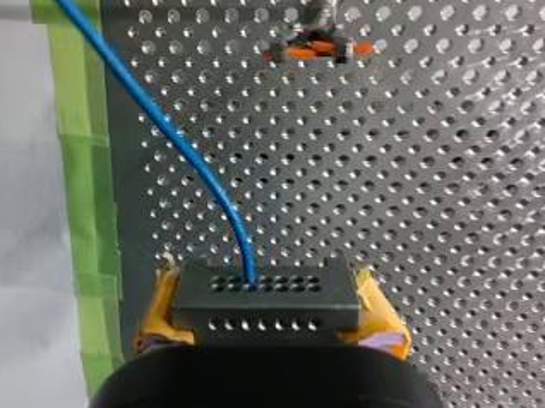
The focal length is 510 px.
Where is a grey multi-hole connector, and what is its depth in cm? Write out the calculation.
Position in the image: (293, 309)
Endpoints: (173, 301), (359, 301)
Span in the image = 359 − 173 = 186 px
Real span ≈ 4.1 cm
Depth = focal length × real span / span in the image = 510 × 4.1 / 186 = 11.2 cm
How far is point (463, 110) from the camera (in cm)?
35.6
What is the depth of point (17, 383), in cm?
53.9
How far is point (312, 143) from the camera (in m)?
0.379
